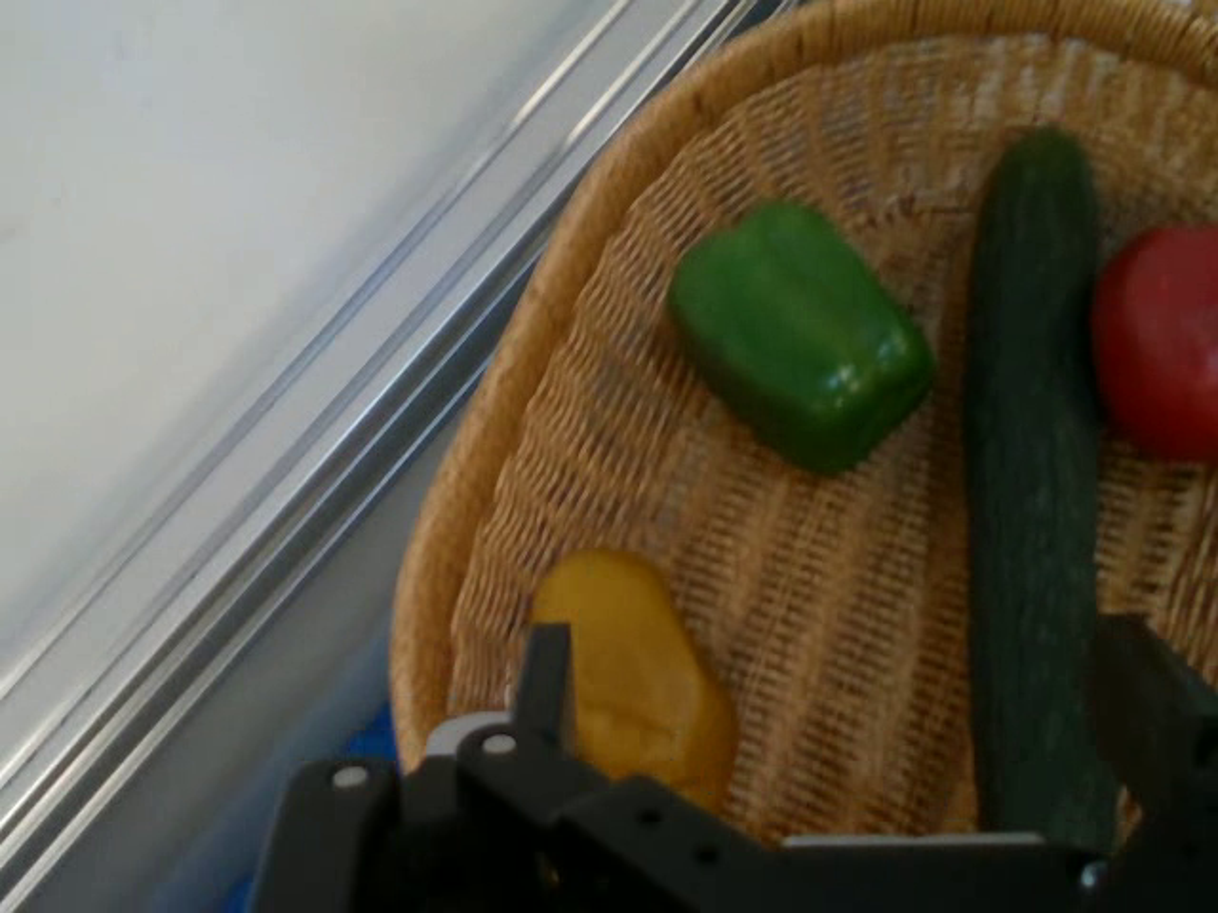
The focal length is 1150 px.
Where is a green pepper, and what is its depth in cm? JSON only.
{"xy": [800, 333], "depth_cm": 36.1}
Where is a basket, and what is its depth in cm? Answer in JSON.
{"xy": [552, 364], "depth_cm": 39.3}
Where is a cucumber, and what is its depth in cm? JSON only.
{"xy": [1028, 478], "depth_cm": 33.9}
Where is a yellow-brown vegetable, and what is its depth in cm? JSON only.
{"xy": [638, 687], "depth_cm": 33.1}
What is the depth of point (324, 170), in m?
0.508
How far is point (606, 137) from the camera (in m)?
0.516
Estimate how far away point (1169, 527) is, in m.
0.371
